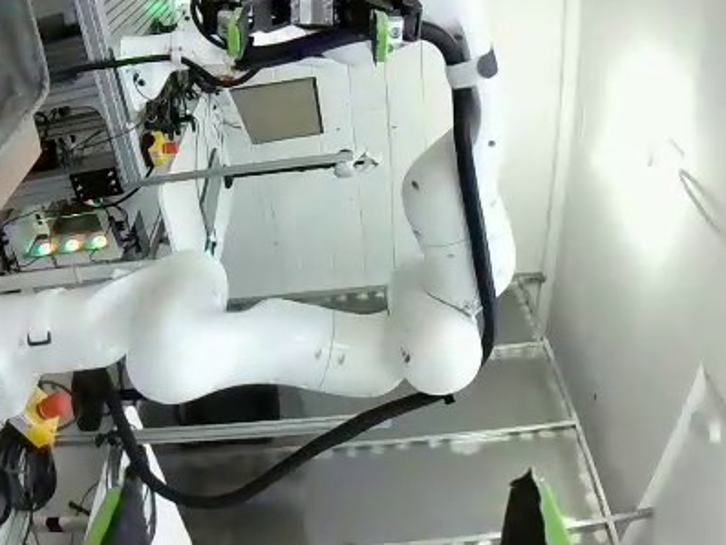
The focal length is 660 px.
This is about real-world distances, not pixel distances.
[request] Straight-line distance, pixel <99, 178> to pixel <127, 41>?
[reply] around 0.41 metres
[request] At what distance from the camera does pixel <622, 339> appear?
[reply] around 3.05 metres
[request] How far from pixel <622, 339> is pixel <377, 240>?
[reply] around 1.60 metres
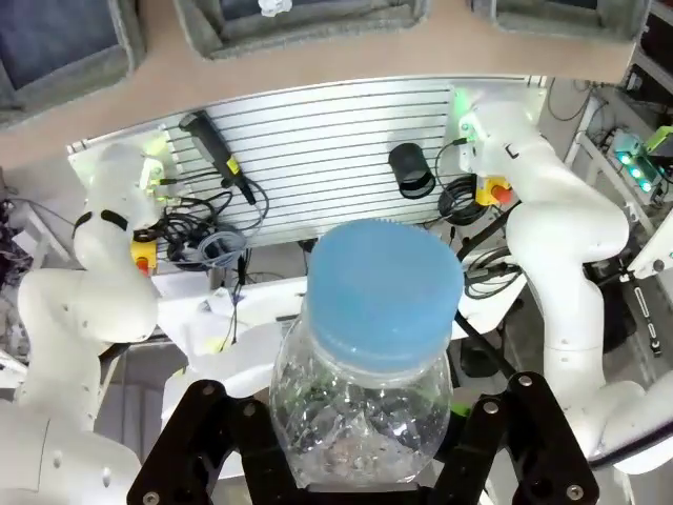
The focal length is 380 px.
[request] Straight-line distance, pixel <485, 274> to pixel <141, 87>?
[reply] around 0.96 metres
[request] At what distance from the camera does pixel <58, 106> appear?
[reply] around 0.37 metres
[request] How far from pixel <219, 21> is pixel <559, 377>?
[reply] around 0.72 metres
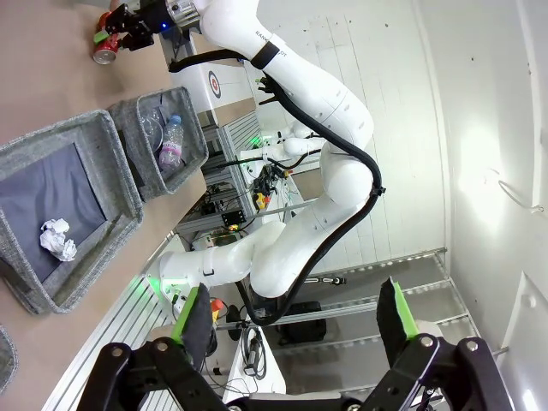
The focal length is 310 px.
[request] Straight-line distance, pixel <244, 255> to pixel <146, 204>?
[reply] around 0.31 metres
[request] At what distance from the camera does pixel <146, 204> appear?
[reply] around 0.67 metres
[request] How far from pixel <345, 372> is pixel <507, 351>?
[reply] around 1.63 metres
